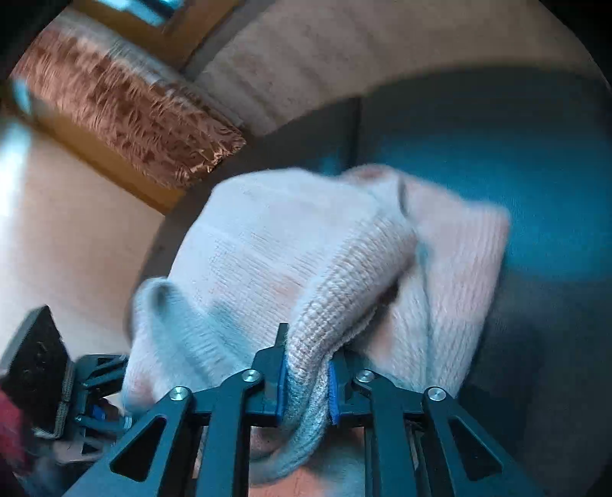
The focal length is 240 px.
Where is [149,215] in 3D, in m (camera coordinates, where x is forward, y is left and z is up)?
(1.626, 1.317, 0.399)

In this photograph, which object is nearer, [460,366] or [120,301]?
[460,366]

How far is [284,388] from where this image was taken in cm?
7.4

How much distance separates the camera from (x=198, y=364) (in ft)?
0.37

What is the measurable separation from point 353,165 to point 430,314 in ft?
0.66

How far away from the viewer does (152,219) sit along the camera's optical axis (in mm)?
1654

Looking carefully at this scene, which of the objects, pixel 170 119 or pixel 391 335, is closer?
pixel 391 335

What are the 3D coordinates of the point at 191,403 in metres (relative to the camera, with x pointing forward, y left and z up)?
(0.060, 0.038, -0.046)

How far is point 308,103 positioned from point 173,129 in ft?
1.28

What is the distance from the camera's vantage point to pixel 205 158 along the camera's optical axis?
633 millimetres

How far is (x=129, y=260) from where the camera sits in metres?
1.48

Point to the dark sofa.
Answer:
(536, 161)

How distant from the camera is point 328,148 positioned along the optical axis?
0.30 meters

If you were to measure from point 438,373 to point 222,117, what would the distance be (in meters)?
0.69

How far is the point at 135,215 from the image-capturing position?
1.53m

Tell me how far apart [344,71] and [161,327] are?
0.61 metres

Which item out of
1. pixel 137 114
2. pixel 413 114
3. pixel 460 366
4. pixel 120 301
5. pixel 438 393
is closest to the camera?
pixel 438 393

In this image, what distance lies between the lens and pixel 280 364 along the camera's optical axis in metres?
0.08
